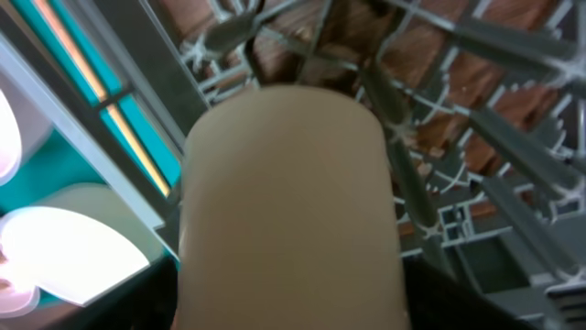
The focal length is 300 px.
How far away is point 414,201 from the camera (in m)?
0.131

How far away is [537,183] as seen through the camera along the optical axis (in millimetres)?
124

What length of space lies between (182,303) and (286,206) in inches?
1.49

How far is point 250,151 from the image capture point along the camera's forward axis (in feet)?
0.243

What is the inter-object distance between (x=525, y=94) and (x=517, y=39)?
0.293 feet

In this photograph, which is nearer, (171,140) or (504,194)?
(171,140)

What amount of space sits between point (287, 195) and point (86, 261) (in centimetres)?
24.5

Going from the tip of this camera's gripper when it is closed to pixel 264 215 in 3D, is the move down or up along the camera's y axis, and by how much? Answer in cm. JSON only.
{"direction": "up", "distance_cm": 2.3}

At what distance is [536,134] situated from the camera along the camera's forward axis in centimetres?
17.8

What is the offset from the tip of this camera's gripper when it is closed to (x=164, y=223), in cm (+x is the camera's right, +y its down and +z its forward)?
(-5.5, -0.9, 3.4)

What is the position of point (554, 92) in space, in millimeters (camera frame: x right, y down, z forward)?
(160, -43, 178)

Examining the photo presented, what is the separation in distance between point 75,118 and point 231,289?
87 millimetres

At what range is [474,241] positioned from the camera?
0.723ft

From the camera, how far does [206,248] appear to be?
72 mm

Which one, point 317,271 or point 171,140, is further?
point 171,140

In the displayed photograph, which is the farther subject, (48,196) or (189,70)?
(48,196)

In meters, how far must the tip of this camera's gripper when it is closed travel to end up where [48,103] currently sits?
0.100

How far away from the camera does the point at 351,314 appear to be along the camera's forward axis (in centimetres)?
6.5

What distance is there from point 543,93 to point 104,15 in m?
0.242

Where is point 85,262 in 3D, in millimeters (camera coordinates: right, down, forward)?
(-166, 80, 239)

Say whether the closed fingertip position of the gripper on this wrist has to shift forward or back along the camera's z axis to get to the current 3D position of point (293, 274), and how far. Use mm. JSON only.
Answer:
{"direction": "back", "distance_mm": 31}

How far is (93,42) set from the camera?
0.122 meters

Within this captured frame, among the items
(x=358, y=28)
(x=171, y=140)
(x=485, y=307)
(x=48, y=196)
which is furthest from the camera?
(x=48, y=196)

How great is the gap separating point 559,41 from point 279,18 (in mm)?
126

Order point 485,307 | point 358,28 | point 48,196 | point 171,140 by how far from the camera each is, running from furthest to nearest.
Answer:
point 48,196 > point 358,28 > point 171,140 > point 485,307

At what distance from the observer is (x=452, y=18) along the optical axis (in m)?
0.160

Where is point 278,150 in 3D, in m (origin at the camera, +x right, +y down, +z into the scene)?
(-0.003, -0.003, 0.073)
